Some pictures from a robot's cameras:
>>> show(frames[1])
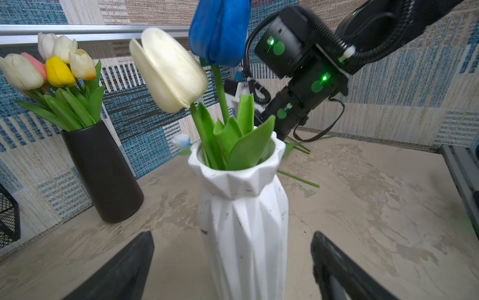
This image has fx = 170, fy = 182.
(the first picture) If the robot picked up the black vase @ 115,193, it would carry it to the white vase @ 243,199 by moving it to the right in the frame.
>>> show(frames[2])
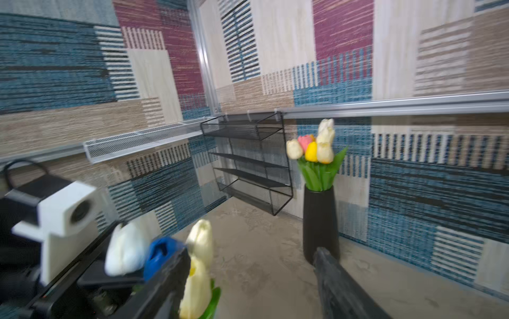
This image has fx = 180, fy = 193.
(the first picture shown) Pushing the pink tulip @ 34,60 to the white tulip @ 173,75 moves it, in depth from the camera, closer
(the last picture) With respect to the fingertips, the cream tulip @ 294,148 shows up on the right side of the frame.
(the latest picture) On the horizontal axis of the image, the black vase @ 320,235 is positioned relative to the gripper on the right.
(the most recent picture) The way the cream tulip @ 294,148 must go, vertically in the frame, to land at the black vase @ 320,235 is down.
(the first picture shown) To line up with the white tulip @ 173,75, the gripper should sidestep left.
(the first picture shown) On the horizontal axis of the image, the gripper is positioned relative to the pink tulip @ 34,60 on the right.
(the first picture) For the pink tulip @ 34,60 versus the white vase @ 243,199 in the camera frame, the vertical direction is up.
